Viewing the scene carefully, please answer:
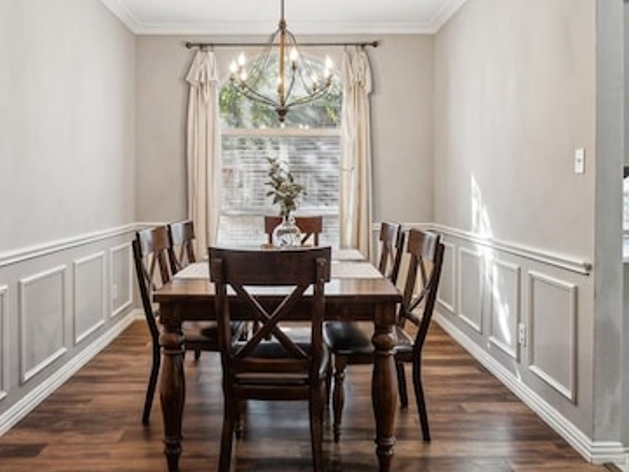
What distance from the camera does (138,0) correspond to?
15.0ft

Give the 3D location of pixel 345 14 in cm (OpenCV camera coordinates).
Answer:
(26, -191, 503)

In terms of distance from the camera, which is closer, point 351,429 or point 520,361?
point 351,429

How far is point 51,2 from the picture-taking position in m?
3.38

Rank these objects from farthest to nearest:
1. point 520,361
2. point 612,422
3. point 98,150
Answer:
point 98,150
point 520,361
point 612,422

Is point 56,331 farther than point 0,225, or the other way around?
point 56,331

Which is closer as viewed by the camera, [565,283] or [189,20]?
[565,283]

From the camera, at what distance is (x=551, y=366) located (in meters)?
3.13

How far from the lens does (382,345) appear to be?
247 centimetres

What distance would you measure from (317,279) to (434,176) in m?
3.52

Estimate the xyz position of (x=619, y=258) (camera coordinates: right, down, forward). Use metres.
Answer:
(1.31, 0.09, 2.65)

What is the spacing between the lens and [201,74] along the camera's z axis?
5.25m

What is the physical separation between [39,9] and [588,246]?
3.10 metres

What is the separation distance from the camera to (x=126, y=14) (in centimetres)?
485

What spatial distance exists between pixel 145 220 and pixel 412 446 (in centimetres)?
346

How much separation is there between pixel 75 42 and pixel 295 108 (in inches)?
89.0

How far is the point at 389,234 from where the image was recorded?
3.60 metres

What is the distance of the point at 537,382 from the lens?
330cm

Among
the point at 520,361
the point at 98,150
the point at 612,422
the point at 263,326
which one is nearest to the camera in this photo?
the point at 263,326

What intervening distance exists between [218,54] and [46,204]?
2.56 metres

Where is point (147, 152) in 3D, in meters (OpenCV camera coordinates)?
(-1.54, -0.77, 5.37)

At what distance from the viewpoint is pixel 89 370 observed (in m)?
3.90

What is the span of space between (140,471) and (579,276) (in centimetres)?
211
